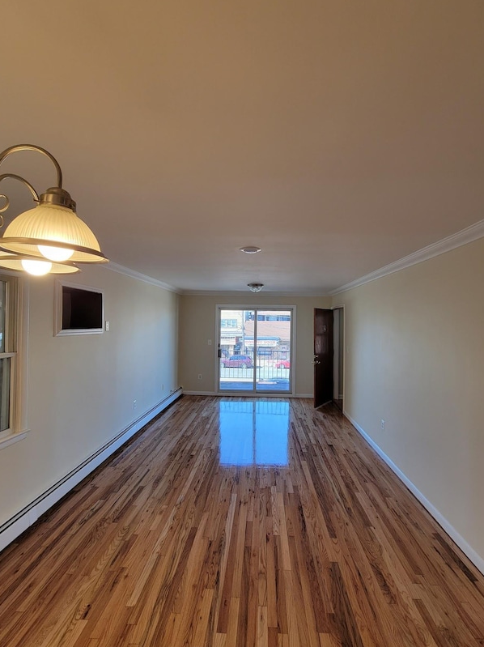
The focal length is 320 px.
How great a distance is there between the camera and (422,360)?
301 cm

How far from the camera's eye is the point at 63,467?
310cm

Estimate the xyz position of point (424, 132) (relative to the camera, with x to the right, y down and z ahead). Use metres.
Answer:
(0.65, -0.68, 1.12)

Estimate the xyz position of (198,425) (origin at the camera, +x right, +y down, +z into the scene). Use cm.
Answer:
(-70, 166, 523)

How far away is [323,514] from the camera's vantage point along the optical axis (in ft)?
9.11

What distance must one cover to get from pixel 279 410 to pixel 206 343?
7.47 feet

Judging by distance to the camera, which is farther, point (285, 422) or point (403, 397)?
point (285, 422)

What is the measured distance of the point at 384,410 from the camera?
3.95 meters

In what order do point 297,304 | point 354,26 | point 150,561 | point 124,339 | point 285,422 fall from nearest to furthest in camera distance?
1. point 354,26
2. point 150,561
3. point 124,339
4. point 285,422
5. point 297,304

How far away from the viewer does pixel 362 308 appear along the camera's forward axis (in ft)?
16.3

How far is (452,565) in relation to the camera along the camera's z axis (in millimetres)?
2202

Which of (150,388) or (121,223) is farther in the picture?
(150,388)

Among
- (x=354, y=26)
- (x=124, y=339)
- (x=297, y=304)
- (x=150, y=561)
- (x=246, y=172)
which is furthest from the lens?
(x=297, y=304)

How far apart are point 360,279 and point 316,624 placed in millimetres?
4074

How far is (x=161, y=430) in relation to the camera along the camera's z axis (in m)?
5.01

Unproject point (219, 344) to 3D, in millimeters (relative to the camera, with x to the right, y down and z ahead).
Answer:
(-502, 484, 7357)

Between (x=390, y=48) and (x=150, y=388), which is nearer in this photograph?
(x=390, y=48)

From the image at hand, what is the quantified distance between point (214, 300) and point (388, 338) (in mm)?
4255

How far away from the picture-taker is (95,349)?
3.70m

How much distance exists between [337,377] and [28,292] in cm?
604

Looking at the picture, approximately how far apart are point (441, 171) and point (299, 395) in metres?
6.22

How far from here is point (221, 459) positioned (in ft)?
12.9

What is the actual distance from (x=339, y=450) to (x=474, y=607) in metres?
2.37
